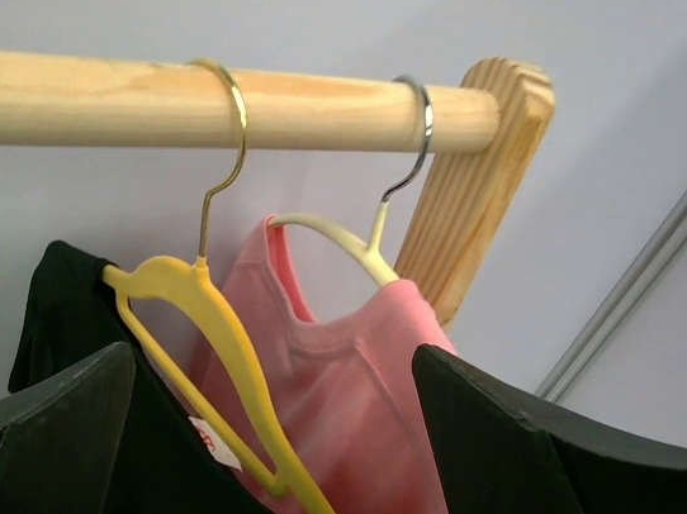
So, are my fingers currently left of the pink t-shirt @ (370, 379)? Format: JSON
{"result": true}

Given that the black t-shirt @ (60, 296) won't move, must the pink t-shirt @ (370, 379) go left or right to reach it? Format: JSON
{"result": "left"}

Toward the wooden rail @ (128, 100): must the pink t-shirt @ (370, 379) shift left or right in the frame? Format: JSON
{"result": "left"}

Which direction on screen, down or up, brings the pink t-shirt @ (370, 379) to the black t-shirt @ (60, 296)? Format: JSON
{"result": "up"}

